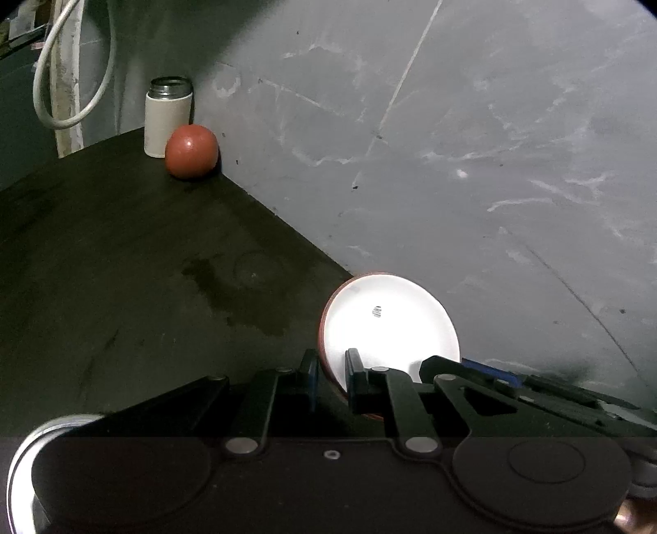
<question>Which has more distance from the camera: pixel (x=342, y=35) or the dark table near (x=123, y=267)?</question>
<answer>The dark table near (x=123, y=267).</answer>
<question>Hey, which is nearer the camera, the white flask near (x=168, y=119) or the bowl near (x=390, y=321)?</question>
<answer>The bowl.</answer>
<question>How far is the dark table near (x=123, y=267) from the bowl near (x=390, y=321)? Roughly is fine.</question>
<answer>About 24 cm.</answer>
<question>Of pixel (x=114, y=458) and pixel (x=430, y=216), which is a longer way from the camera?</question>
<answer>Pixel (x=430, y=216).</answer>
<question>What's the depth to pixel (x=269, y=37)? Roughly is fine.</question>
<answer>About 24 cm.</answer>
